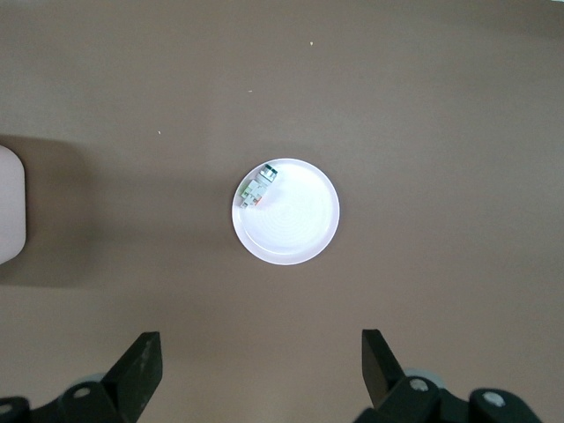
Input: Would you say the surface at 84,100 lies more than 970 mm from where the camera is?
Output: No
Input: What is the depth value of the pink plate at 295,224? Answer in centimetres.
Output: 60.4 cm
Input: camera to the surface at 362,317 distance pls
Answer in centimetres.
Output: 63.7 cm
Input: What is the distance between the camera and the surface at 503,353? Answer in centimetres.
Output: 66.2 cm
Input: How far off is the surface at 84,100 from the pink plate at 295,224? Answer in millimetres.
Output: 410 mm
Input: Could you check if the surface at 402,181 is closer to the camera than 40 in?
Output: Yes
